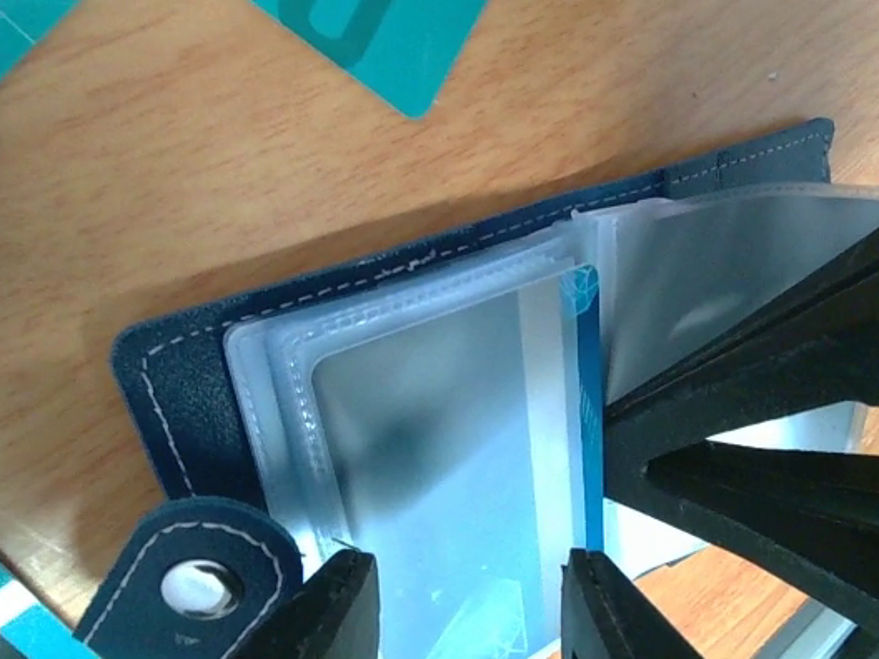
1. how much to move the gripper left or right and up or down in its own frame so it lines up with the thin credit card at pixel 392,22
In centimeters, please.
Left 1.2 centimetres and up 7.4 centimetres.
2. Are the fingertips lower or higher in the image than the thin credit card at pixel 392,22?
Lower.
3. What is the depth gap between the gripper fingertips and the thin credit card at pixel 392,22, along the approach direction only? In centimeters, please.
3.6 centimetres.
